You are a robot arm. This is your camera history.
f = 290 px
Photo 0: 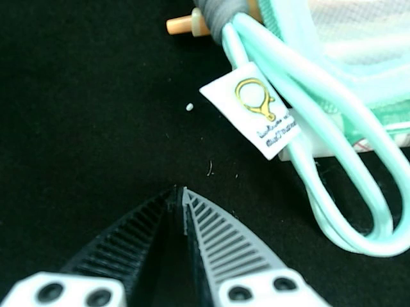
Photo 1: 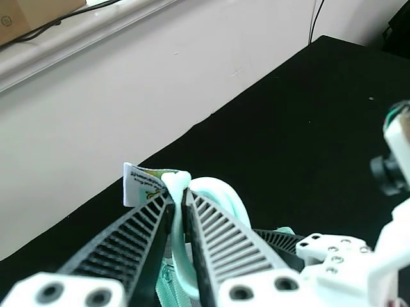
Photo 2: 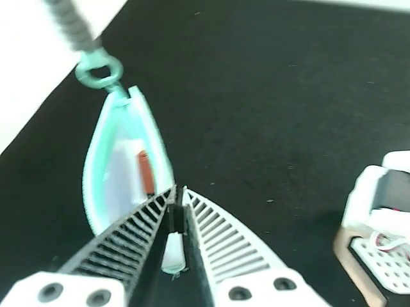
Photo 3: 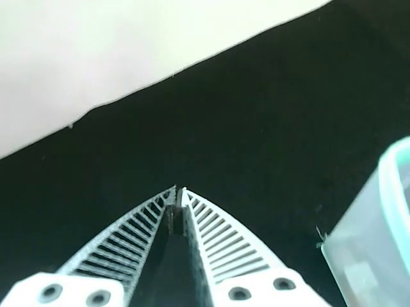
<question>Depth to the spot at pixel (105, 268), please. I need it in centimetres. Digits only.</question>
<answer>9</answer>
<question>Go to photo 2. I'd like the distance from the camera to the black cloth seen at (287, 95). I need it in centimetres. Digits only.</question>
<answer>41</answer>
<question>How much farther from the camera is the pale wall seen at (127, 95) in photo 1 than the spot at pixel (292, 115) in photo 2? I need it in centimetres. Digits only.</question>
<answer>12</answer>
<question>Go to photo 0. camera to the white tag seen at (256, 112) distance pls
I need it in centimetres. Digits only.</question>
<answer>12</answer>
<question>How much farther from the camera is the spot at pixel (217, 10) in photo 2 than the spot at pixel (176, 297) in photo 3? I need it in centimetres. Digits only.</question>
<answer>24</answer>
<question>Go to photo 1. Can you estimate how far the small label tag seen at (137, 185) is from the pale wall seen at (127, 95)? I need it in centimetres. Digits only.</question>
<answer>39</answer>
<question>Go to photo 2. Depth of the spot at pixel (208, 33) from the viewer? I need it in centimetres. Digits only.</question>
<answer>51</answer>
